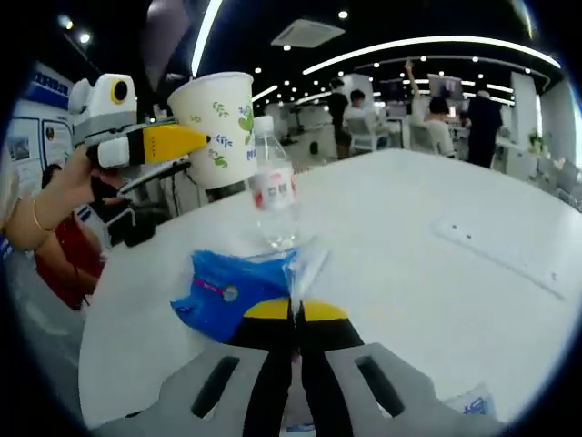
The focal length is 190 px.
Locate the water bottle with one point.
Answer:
(273,196)

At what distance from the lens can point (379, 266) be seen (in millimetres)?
205

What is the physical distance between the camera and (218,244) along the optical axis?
12.01 inches

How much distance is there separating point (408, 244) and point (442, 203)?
17.0 centimetres

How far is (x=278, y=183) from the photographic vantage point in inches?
9.04

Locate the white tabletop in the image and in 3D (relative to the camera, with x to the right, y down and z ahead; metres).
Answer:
[436, 291], at (0.148, 0.080, 0.149)

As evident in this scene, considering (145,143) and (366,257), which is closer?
(145,143)

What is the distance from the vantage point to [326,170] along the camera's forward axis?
59.7 cm

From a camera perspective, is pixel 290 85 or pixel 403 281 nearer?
pixel 403 281

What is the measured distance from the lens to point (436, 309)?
0.430ft

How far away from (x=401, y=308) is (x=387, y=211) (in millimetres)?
199

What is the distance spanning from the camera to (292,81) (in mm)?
4314

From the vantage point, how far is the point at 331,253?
243 millimetres

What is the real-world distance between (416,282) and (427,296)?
0.022 metres

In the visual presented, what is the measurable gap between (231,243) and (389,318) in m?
0.253

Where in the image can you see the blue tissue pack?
(238, 291)

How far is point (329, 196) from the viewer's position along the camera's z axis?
1.347 ft

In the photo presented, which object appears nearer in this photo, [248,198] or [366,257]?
[366,257]

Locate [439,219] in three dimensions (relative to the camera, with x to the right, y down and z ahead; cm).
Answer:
(24.3, 0.8, 25.8)

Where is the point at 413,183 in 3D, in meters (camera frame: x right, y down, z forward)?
(0.294, -0.079, 0.410)
